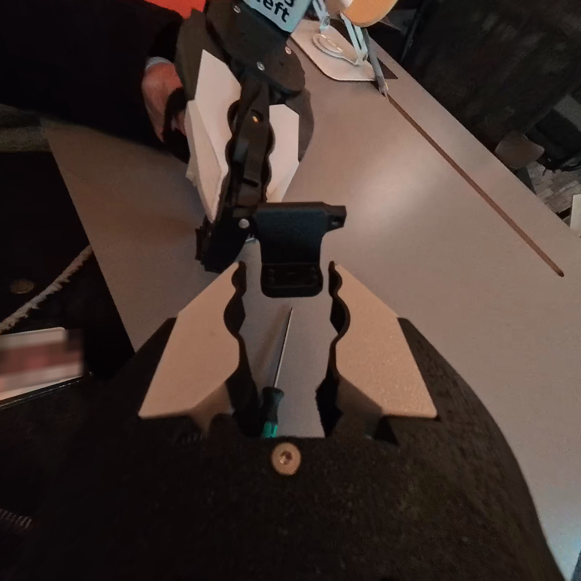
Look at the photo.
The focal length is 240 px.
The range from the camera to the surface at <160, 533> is 0.04 m.
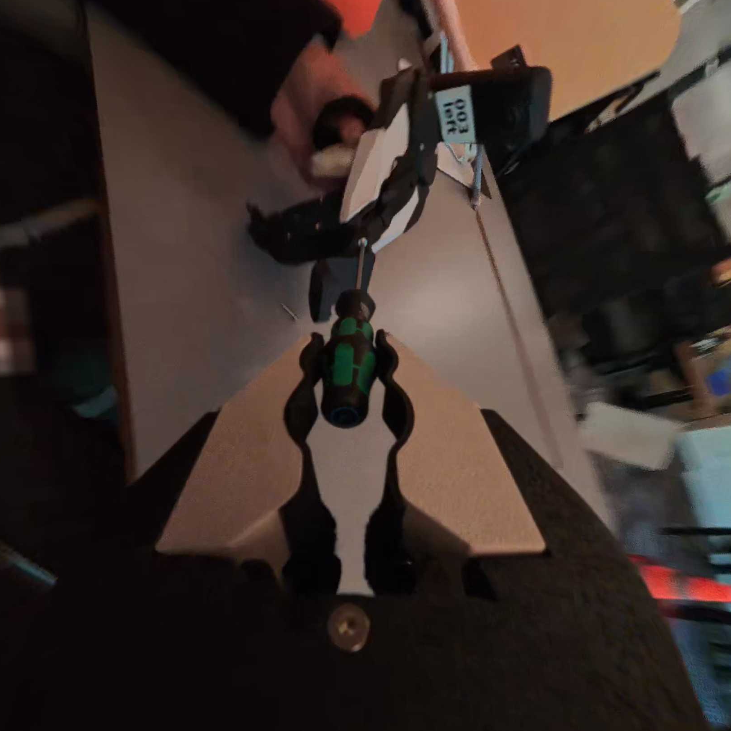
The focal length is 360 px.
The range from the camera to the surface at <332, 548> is 0.26 m.
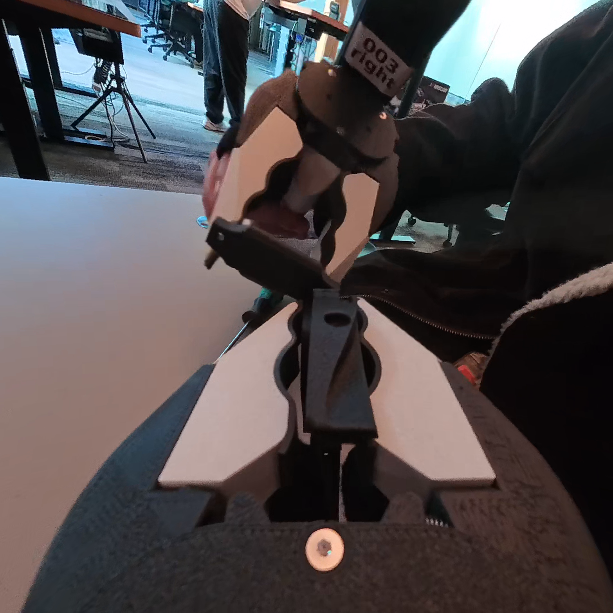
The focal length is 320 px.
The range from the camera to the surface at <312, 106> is 0.19 m.
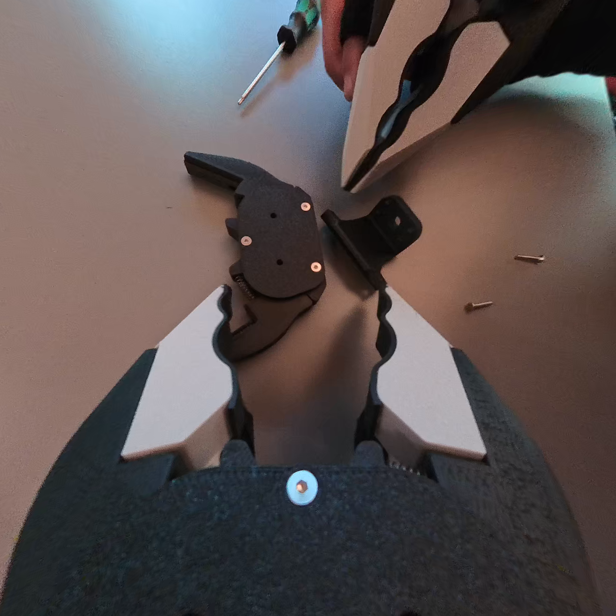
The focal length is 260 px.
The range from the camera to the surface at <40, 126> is 0.17 m.
